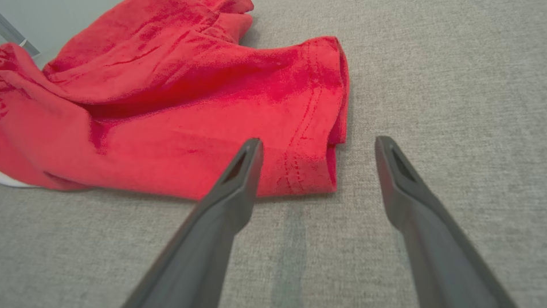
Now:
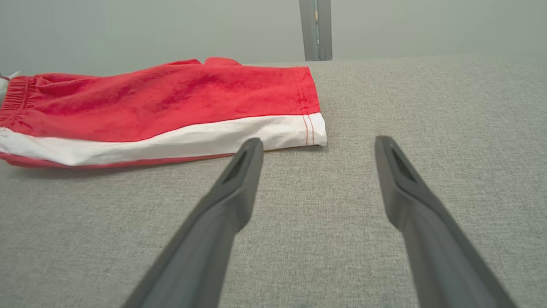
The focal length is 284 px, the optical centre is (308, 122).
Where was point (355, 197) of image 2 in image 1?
[442, 171]
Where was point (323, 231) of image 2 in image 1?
[391, 237]
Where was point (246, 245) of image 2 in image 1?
[265, 261]
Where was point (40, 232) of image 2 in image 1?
[20, 235]
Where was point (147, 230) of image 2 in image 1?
[132, 235]
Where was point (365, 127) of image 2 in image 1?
[443, 48]
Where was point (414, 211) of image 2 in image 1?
on the gripper
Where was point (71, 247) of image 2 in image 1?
[48, 257]
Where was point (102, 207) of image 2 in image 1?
[83, 200]
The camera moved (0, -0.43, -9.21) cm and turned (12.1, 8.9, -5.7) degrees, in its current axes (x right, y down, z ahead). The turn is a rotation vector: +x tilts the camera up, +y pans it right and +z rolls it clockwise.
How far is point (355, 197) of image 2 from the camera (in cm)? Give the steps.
Match in image 1: (442, 171)
Lens distortion: small
With the camera's turn undone = (442, 171) rotated by (-12.1, -8.9, 5.7) degrees = (390, 243)
Disparity in y = 243 − 197 = 46 px
Pixels from centre = 243 − 122 = 121 px
Depth = (focal length × move down − pixels from centre × move ahead) ÷ disparity = (284 × (-0.43) − 121 × (-9.21)) ÷ 46 = (-122.12 − (-1114.41)) ÷ 46 = 992.29 ÷ 46 = 21.6 cm
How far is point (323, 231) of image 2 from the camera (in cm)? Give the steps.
Match in image 1: (391, 237)
Lens distortion: small
With the camera's turn undone = (391, 237) rotated by (-12.1, -8.9, 5.7) degrees = (336, 316)
Disparity in y = 316 − 231 = 85 px
Pixels from centre = 316 − 122 = 194 px
Depth = (focal length × move down − pixels from centre × move ahead) ÷ disparity = (284 × (-0.43) − 194 × (-9.21)) ÷ 85 = (-122.12 − (-1786.74)) ÷ 85 = 1664.62 ÷ 85 = 19.6 cm
